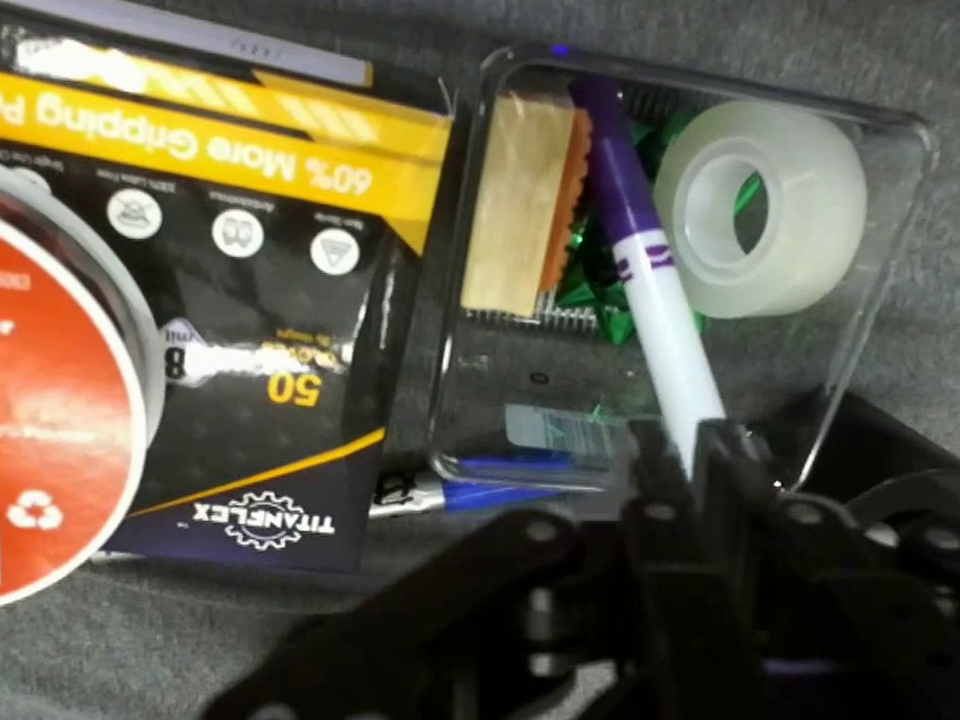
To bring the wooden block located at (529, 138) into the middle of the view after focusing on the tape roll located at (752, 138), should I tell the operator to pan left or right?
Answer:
left
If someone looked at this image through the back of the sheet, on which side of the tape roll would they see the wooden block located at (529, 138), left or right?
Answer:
right
